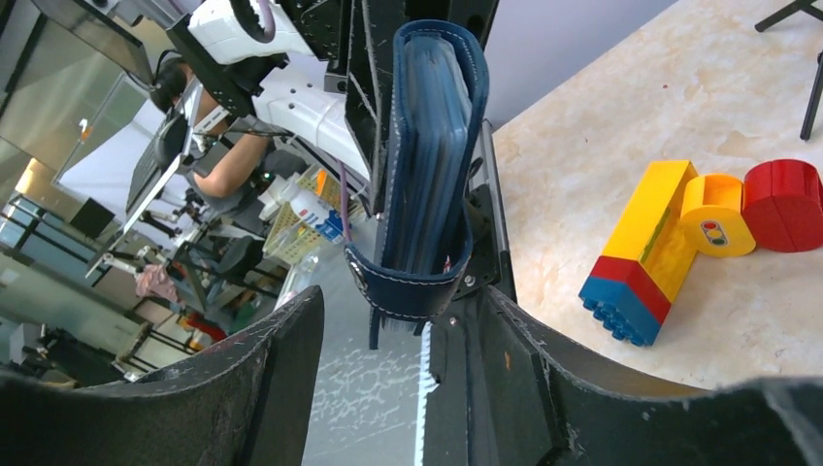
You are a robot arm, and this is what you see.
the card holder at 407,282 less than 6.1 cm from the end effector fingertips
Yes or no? Yes
